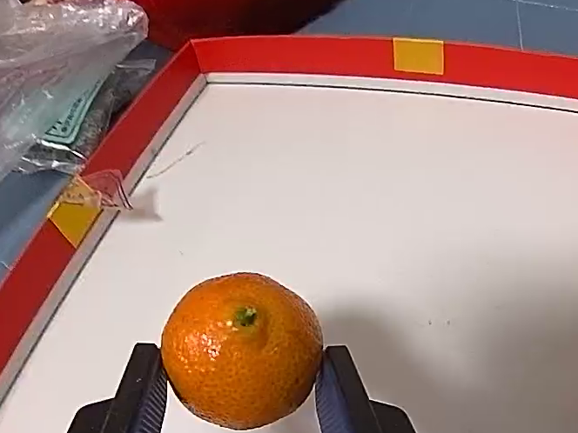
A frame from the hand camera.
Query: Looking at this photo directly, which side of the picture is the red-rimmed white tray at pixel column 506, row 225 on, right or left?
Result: right
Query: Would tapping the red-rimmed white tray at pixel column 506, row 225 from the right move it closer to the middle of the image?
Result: yes
